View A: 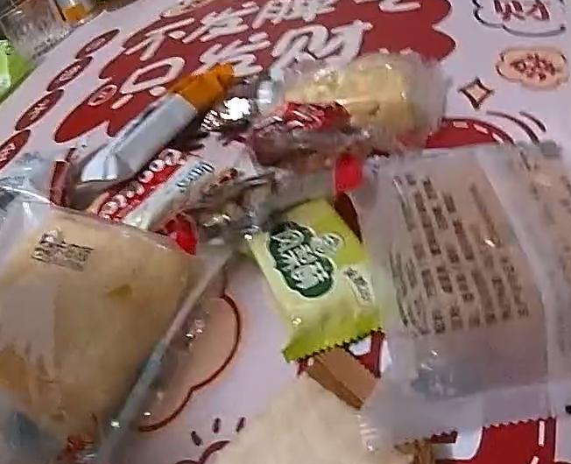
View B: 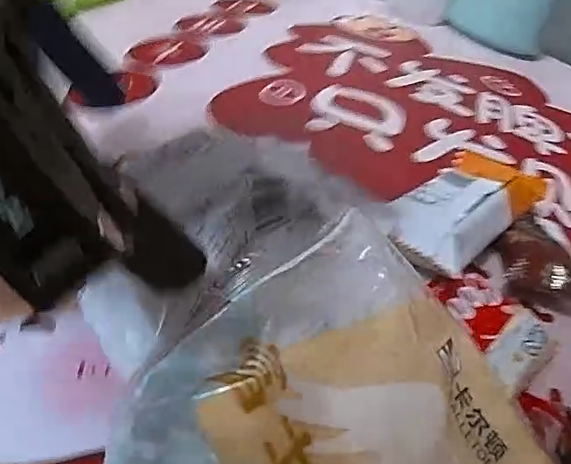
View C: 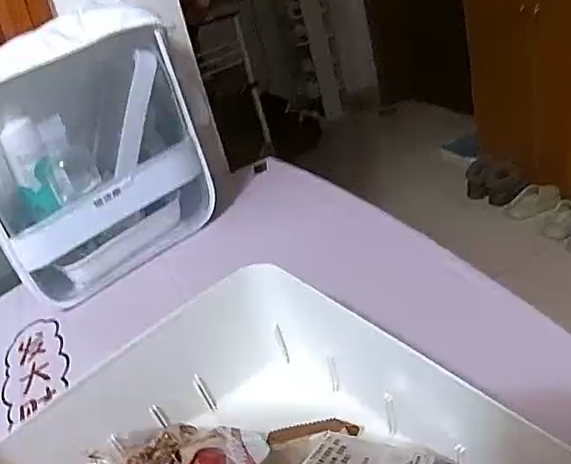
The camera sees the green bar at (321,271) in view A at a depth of 20 centimetres.
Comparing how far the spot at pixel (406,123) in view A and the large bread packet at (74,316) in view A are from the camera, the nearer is the large bread packet at (74,316) in view A.
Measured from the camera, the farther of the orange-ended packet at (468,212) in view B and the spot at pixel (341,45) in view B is the spot at pixel (341,45) in view B.
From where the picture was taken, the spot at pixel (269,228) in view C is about 62 centimetres away.
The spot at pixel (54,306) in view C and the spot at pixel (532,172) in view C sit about 187 centimetres from each other.
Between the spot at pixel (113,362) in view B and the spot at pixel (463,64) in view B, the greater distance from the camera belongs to the spot at pixel (463,64) in view B.
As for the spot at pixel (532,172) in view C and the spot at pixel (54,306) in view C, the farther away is the spot at pixel (532,172) in view C.
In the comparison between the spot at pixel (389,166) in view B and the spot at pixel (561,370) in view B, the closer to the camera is the spot at pixel (561,370) in view B.
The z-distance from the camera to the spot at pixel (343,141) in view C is 288 centimetres.
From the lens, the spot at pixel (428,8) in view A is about 40 centimetres away.
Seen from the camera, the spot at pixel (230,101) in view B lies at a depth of 32 centimetres.
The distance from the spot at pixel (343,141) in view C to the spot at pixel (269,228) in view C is 234 centimetres.
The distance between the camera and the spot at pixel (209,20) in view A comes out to 50 centimetres.
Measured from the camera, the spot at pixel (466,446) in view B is 12 centimetres away.
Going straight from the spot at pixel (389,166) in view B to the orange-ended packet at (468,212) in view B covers 8 centimetres.
